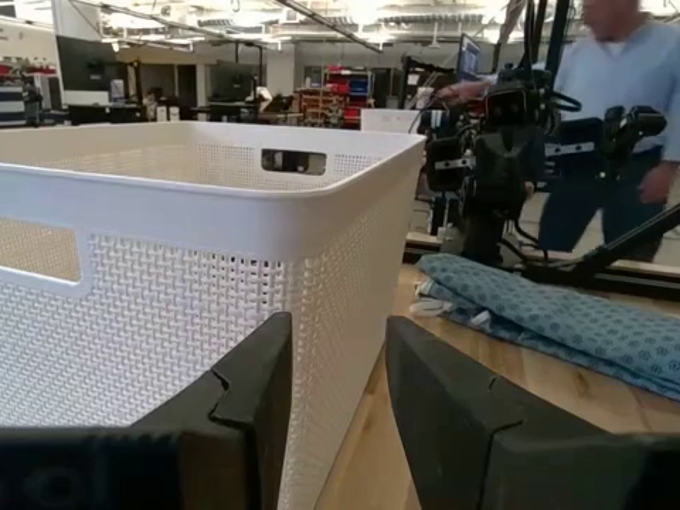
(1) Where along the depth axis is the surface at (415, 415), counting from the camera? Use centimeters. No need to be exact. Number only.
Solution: 9
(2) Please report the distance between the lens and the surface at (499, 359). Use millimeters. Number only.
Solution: 488
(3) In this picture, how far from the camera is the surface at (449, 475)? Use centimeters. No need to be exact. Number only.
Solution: 8
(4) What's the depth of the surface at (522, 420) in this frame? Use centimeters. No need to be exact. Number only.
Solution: 6
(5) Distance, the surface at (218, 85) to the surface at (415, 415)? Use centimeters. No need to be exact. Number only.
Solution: 619
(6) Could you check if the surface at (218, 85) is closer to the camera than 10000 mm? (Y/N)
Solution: Y
